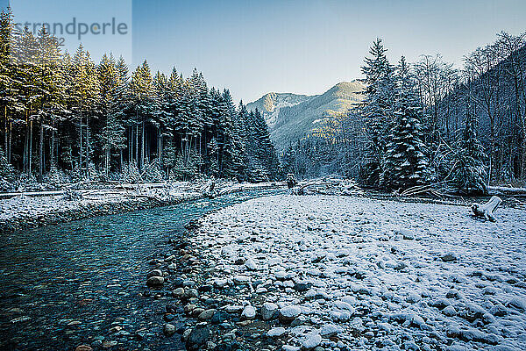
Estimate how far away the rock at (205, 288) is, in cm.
433.2
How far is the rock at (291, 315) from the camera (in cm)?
330.3
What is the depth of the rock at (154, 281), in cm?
461.3
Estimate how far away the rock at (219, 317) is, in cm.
344.9
